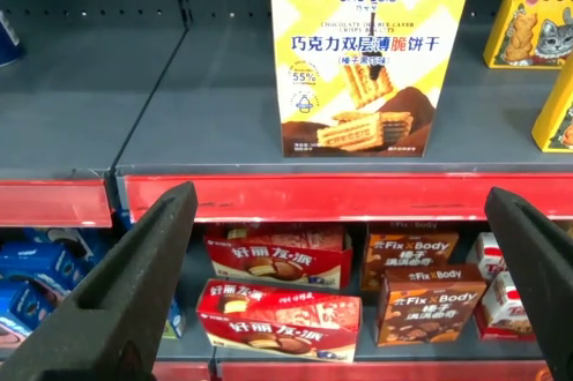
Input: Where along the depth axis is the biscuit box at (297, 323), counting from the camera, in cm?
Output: 50.5 centimetres
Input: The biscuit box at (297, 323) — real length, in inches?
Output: 8.8 inches
